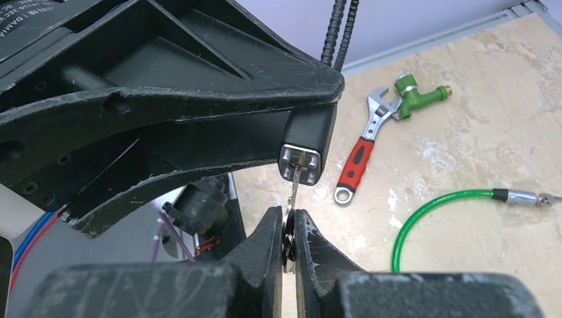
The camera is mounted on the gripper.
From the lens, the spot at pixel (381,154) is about 0.592 metres away.
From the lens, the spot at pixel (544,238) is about 0.475 metres away.
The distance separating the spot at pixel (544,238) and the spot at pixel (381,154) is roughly 0.276 metres.
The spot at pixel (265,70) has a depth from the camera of 0.127 metres.
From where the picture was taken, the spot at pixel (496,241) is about 0.488 metres away.
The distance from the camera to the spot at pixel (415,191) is 0.549 metres.
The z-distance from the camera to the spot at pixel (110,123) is 0.112 metres.
